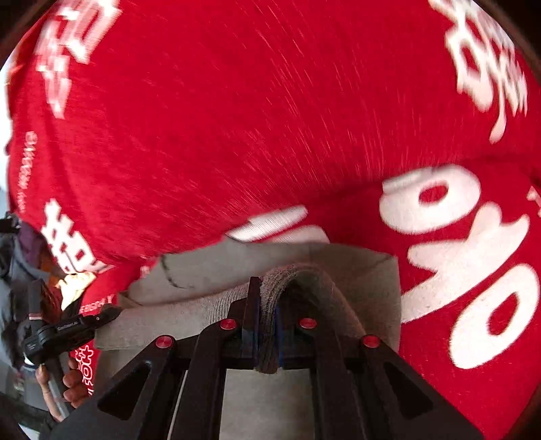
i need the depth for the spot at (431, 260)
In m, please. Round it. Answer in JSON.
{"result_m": 0.13}
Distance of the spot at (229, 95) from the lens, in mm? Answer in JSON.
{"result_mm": 123}
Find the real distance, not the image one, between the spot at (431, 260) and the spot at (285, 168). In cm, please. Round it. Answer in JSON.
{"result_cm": 15}
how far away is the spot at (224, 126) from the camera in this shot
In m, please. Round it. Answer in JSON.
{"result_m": 0.14}
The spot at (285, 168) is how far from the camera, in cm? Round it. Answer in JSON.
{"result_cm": 17}
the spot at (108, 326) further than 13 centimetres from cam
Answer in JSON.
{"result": true}
